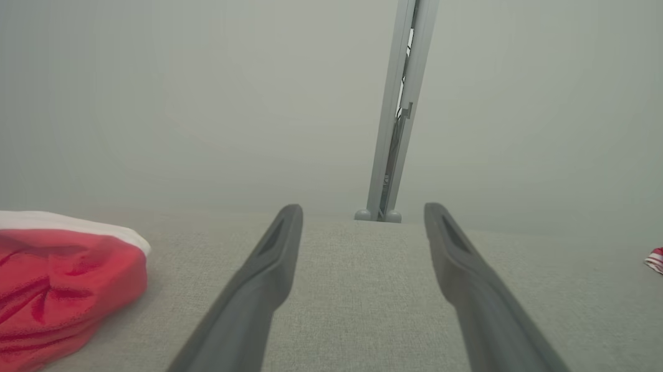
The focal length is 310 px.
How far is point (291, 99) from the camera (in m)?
0.63
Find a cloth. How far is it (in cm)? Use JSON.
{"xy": [57, 265], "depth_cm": 20.7}
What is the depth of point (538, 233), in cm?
80.1
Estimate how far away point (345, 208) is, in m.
0.74
